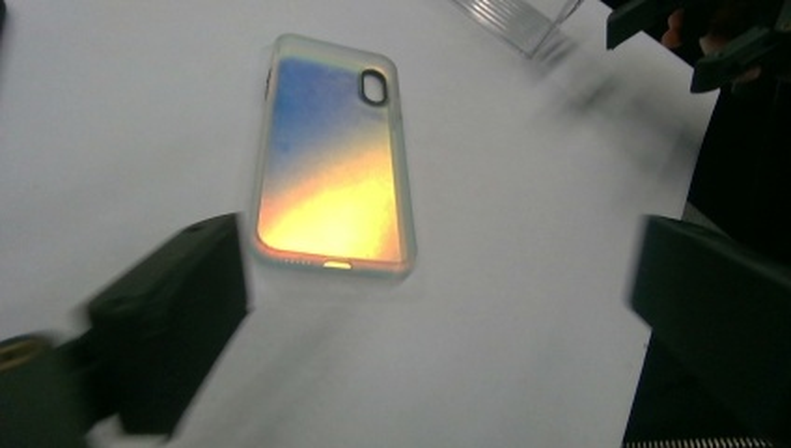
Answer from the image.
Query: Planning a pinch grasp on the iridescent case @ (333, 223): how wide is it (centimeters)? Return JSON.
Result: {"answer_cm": 7.5}
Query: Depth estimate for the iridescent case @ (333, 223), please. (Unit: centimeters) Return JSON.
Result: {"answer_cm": 19.0}
